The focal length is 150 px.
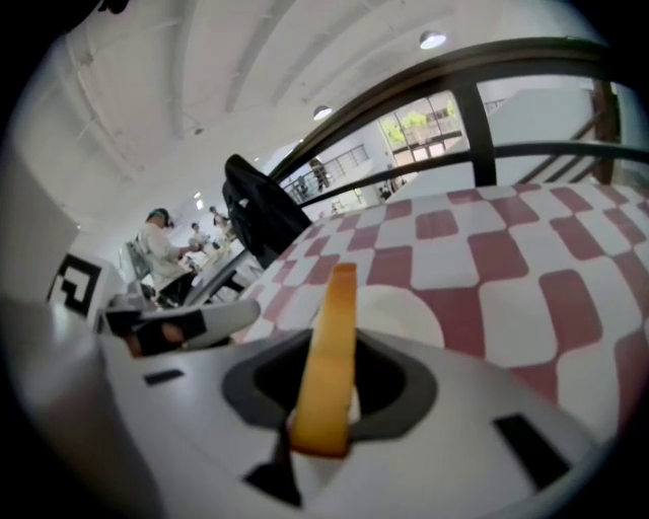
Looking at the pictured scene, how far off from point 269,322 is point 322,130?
53.5 cm

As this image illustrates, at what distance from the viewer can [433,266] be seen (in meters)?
0.168

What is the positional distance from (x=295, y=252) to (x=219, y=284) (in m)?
0.705

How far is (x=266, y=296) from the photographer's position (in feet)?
1.062

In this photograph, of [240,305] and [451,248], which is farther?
[451,248]

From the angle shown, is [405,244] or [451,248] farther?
[405,244]

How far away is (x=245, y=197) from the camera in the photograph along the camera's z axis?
0.470 m

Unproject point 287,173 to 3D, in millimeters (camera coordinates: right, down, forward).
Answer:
(-191, -378, 635)

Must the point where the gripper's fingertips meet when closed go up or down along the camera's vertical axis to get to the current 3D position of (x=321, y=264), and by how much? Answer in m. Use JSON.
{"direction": "up", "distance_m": 0.037}

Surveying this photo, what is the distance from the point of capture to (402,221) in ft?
0.902

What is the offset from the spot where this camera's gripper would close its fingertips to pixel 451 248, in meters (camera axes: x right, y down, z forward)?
(0.168, -0.063, 0.062)

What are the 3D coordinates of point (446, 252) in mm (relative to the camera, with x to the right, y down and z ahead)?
(152, -4, 169)

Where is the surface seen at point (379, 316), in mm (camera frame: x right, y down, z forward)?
(55, 66, 155)

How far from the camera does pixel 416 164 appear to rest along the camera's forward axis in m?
0.347

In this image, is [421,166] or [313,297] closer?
[313,297]

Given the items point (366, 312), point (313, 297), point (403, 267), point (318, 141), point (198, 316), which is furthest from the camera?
point (318, 141)

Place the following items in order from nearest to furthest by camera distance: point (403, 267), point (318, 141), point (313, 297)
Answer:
point (403, 267) < point (313, 297) < point (318, 141)

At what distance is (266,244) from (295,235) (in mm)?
114

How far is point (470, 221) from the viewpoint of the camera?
180 mm

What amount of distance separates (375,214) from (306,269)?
0.685 feet

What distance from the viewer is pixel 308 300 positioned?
24.3 centimetres

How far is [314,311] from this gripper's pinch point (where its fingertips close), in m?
0.116

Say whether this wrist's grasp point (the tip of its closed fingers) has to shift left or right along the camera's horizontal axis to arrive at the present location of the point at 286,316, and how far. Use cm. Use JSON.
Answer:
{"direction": "left", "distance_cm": 6.4}

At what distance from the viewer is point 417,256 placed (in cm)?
19.3

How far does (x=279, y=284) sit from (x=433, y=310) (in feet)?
0.979

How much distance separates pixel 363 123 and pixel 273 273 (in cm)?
47.9

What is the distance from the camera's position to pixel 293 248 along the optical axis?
1.510 ft
